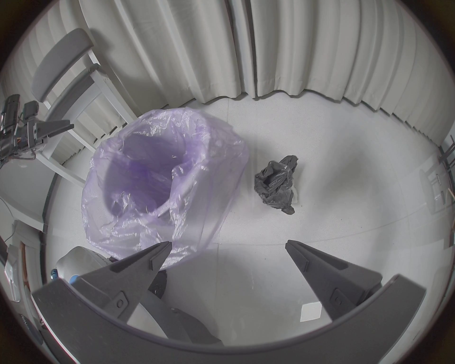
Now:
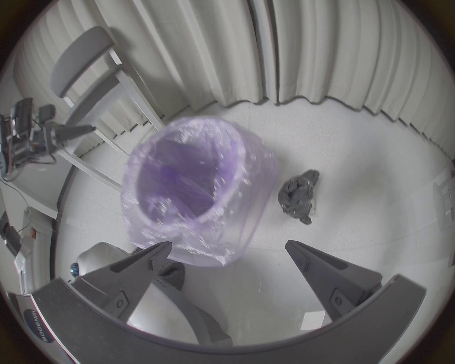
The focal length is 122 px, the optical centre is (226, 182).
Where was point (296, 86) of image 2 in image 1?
[275, 80]
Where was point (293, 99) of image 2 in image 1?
[272, 93]
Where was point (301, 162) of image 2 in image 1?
[281, 153]
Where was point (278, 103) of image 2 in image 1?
[256, 97]
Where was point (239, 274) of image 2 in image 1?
[224, 273]
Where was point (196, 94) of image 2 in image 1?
[174, 92]
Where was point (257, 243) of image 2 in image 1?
[239, 238]
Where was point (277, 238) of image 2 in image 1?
[260, 231]
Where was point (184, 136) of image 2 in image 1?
[152, 129]
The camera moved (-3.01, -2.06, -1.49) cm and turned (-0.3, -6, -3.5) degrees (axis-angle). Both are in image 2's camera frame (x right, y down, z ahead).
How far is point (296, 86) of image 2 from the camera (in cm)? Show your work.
Same point in image 1: (275, 80)
Lens distortion: too large to triangulate
Depth: about 49.0 cm
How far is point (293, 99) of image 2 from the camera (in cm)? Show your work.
Same point in image 1: (272, 93)
Lens distortion: too large to triangulate
Depth: about 56.7 cm
